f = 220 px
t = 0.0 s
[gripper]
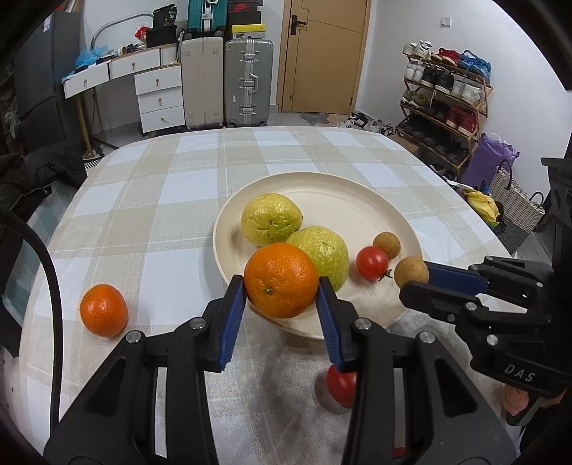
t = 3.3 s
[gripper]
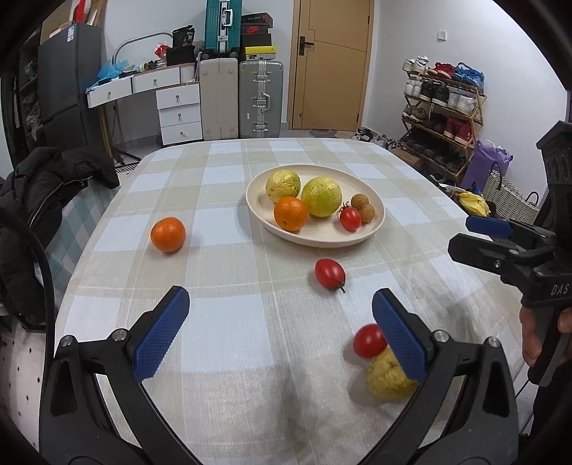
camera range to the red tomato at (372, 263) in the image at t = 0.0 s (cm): 18.7
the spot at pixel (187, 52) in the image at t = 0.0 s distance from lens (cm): 123.6
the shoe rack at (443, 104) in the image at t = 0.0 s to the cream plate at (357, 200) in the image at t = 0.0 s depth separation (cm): 94.5
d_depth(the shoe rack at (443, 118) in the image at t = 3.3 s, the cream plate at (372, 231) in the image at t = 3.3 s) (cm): 107.4
